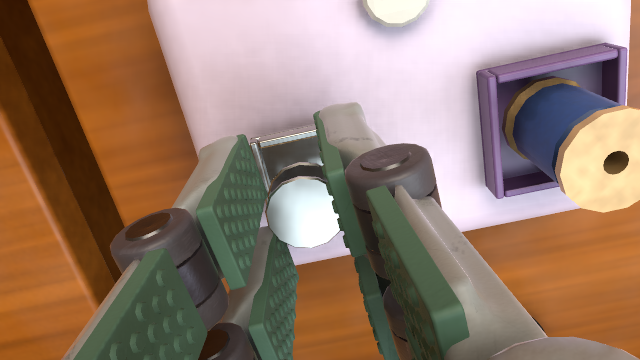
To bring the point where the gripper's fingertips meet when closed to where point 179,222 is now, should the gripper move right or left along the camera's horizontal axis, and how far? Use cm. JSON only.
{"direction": "left", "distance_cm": 2.2}

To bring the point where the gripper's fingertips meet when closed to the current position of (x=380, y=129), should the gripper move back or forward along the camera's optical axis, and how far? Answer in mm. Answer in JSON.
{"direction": "forward", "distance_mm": 42}

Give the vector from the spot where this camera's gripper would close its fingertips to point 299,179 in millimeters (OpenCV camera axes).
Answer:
(-2, -13, 4)

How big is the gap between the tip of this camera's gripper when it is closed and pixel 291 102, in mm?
55

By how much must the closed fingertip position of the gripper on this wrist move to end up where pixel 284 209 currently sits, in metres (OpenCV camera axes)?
(-0.006, -0.005, 0.008)

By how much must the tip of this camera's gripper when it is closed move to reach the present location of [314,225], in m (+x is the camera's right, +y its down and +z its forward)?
(0.002, 0.000, 0.010)

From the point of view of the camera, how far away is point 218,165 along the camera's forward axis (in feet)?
0.37

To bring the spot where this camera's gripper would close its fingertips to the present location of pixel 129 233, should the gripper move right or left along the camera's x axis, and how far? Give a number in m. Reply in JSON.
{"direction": "left", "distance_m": 0.032}

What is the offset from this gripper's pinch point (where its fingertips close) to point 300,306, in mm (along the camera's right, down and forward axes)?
(-7, 55, 133)

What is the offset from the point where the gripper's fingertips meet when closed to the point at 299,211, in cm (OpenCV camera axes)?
(-0.2, -0.4, 0.8)

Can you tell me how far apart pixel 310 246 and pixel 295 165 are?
0.079 ft

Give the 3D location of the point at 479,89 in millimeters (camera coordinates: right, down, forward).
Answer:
(54, -30, 163)

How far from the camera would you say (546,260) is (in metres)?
0.25

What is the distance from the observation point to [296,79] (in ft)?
0.53

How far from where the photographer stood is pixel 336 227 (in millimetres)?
139

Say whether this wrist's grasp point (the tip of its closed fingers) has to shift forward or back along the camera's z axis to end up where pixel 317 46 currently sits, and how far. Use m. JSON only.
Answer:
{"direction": "forward", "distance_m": 0.030}

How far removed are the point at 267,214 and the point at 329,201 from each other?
1.8 centimetres

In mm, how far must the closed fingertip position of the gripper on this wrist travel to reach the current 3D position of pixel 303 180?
14

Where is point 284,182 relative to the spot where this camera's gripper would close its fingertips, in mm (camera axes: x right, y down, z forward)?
(-6, -12, 5)

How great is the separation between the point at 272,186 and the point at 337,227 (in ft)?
0.08
